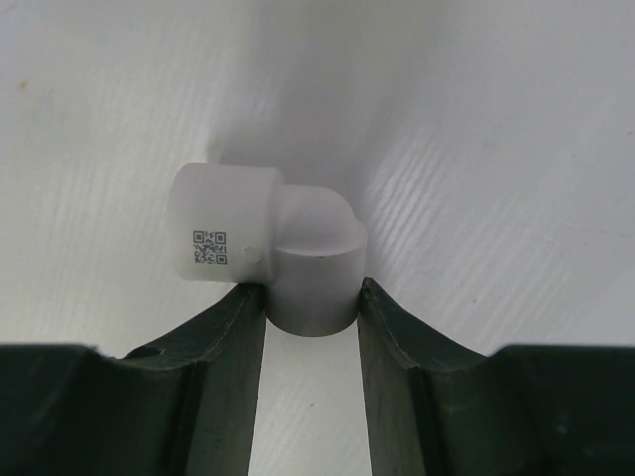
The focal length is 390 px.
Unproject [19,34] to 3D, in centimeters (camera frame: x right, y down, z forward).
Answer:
(-9.4, -6.4, 12.1)

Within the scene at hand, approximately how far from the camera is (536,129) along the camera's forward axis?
13.4 cm

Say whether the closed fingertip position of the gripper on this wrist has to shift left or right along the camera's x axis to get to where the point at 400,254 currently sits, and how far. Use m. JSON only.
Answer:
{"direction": "right", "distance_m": 0.034}

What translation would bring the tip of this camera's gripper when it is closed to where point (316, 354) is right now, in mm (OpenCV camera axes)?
(2, 32, 15)

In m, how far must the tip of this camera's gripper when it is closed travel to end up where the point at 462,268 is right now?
0.059

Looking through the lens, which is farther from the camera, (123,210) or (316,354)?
(316,354)

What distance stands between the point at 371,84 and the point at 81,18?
9.3 cm

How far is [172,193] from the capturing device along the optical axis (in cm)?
11.1

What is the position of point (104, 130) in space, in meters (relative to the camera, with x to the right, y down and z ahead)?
(-0.073, -0.037, 0.132)

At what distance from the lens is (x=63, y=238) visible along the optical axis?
145mm

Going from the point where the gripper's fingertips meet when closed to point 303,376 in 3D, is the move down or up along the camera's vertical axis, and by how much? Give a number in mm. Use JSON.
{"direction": "down", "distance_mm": 42}

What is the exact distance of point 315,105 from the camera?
13.0 cm

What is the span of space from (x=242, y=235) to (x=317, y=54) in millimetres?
64

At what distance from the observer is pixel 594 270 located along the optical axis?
0.153m

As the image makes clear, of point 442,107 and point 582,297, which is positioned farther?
point 582,297

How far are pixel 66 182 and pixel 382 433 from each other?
13.3 cm

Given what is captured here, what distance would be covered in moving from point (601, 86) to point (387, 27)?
0.075 meters

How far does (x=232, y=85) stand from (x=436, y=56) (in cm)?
6.7

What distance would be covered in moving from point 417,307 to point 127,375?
0.131 m

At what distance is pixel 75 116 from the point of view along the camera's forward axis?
130 mm

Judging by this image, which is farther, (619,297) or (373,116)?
(619,297)

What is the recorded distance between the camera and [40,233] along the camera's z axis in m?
0.144

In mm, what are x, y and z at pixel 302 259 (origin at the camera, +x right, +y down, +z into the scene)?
(-5, 6, 113)

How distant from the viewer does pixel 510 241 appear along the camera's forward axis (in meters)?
0.148

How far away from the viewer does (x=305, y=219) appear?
0.373 feet
